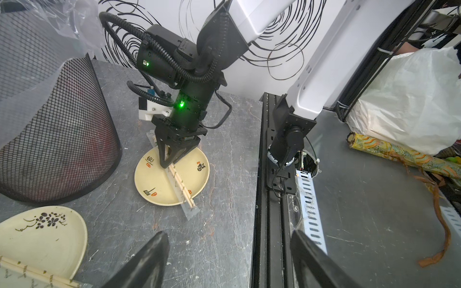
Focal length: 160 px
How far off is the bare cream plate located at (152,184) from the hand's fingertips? Approximately 28.5 cm
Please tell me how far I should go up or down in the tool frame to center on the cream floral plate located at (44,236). Down by 14.4 cm
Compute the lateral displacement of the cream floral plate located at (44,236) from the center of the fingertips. Left by 28.9 cm
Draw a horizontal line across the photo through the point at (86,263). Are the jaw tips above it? Yes
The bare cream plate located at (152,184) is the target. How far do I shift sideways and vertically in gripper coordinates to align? Left by 15.6 cm; down by 12.9 cm
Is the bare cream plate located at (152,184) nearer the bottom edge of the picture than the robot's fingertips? No
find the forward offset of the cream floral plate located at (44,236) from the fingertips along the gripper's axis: Approximately 10.2 cm
